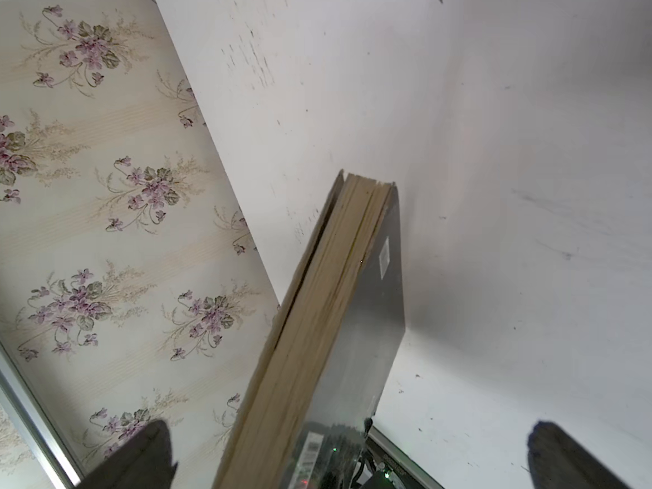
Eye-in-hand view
The scene depth at the spot at pixel (513, 331) is 0.22m.
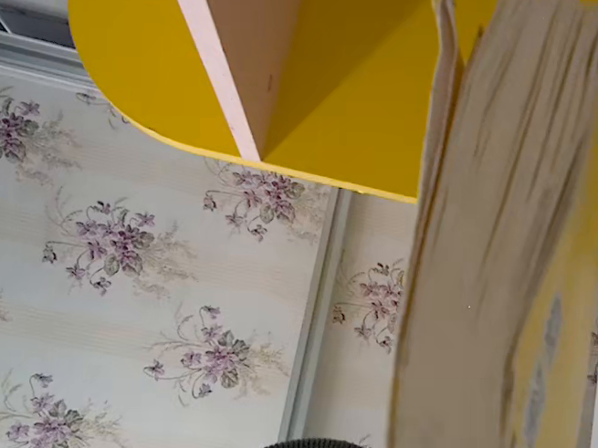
The scene depth at the spot at pixel (144, 157) is 0.93m.
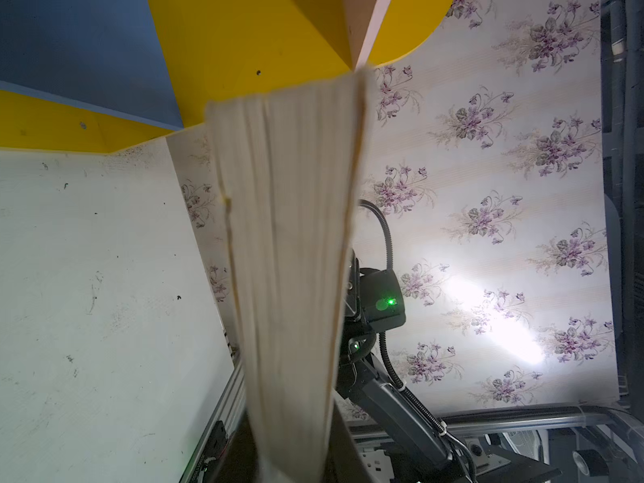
The scene depth at the spot at pixel (132, 26) is 0.30m.
